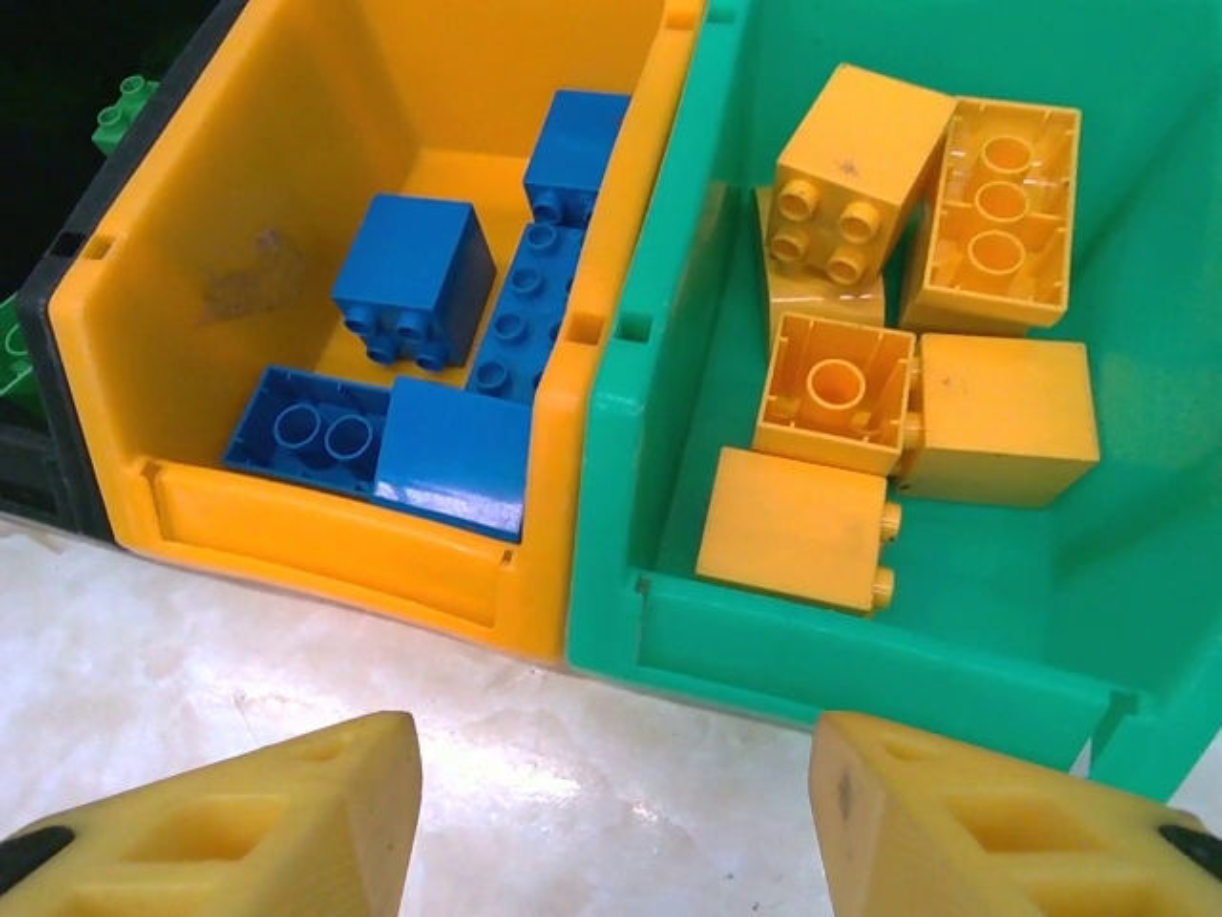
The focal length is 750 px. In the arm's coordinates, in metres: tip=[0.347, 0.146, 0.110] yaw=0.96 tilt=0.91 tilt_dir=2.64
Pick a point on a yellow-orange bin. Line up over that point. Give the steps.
Yellow-orange bin: at (325, 106)
Going straight down, the gripper lands at: (668, 789)
Offset right in the picture ≈ -0.091 m
Offset up in the picture ≈ 0.182 m
Picture right, in the arm's axes = (cos(yaw), sin(yaw)) = (cos(0.96), sin(0.96)) = (0.574, 0.819)
Picture up, in the arm's axes = (-sin(yaw), cos(yaw)) = (-0.819, 0.574)
Move = offset right × picture right + offset up × picture up = -0.091 × (0.574, 0.819) + 0.182 × (-0.819, 0.574) = (-0.201, 0.030) m
New position = tip + move = (0.347, 0.146) + (-0.201, 0.030) = (0.146, 0.176) m
Length of the move = √((-0.201)² + 0.030²) = 0.203 m
Lined up already (within 0.02 m)? 0.203 ≥ 0.02, so no
